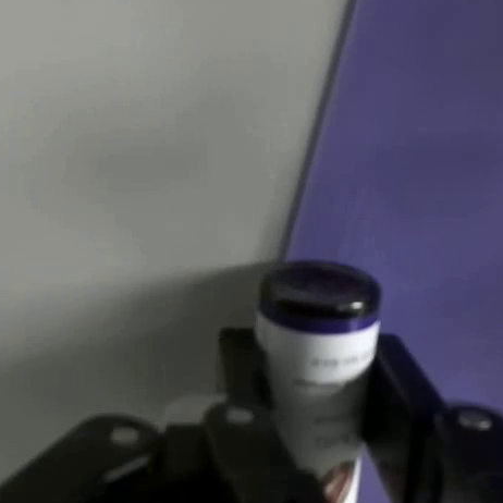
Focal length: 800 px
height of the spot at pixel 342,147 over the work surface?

0.0cm.

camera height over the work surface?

14.8cm.

